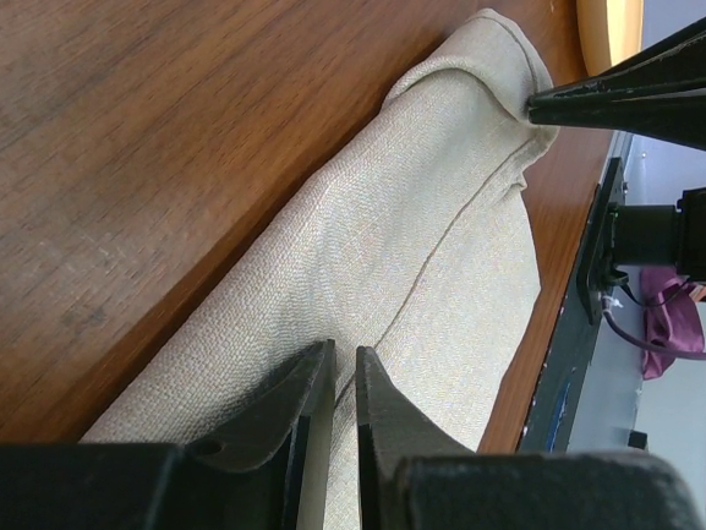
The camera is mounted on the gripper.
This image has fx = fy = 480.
4.3 cm: is pixel (x=6, y=324) farther than that from the camera? -> yes
How distant is pixel (x=6, y=324) from pixel (x=65, y=474), in centimetres? A rough figure will do. Tell me briefly. -> Straight line: 7 cm.
Tell me how far into the scene pixel (x=65, y=474) sits, measured from the camera. (in centimetres) A rough figure will do. Tell me briefly. -> Pixel (x=65, y=474) sits about 3 cm away.
Which of these two is further from the camera: pixel (x=120, y=49), pixel (x=680, y=223)? Tell me briefly. -> I'd go with pixel (x=680, y=223).
Which one's nearer, pixel (x=284, y=498) or pixel (x=677, y=1)? Tell me briefly. -> It looks like pixel (x=284, y=498) is nearer.
What's the range from the camera to pixel (x=575, y=58), in centimetres? A rough figure will do. Tell me briefly. -> Maybe 38 cm.
What is the distance between pixel (x=680, y=223) and pixel (x=677, y=1), measured point to point, in centimetres? A rough figure will do. Tell me briefly. -> 31 cm or so.
